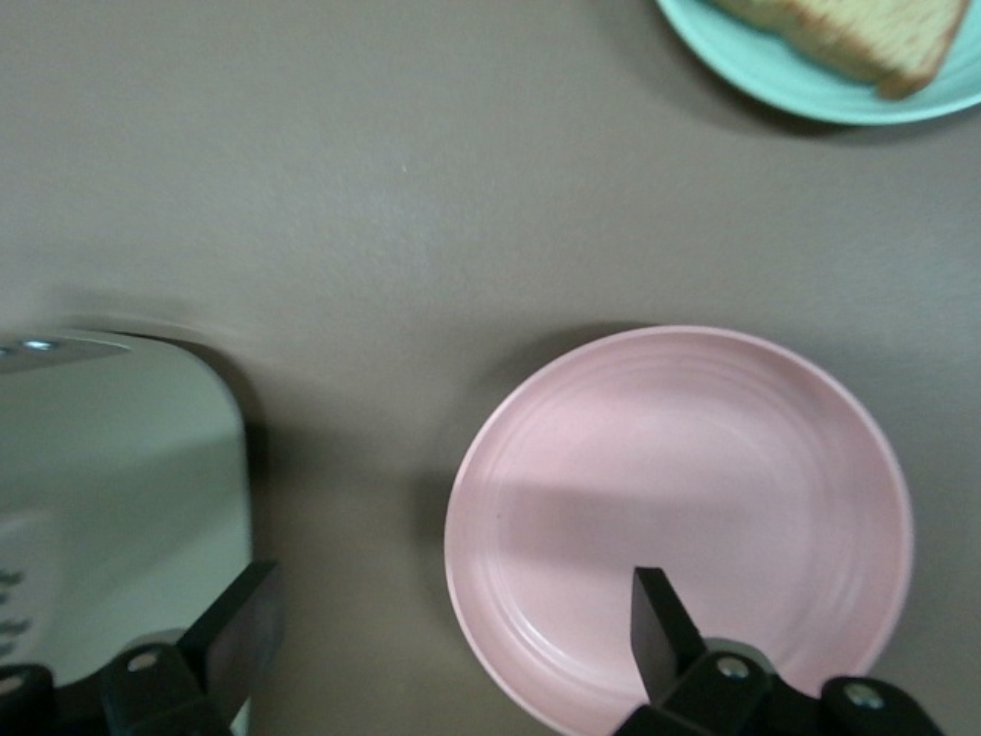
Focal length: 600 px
How far away along the pointing direction is the pink plate at (x=696, y=453) from the gripper fingertips? Answer: 4.4 in
Gripper needs to face the light blue plate at (x=751, y=57). What's the shift across and up/down? Answer: 4.5 in right; 7.2 in up
Give the lateral move that would center the gripper on the pink plate at (x=696, y=453). Answer: 4.1 in right
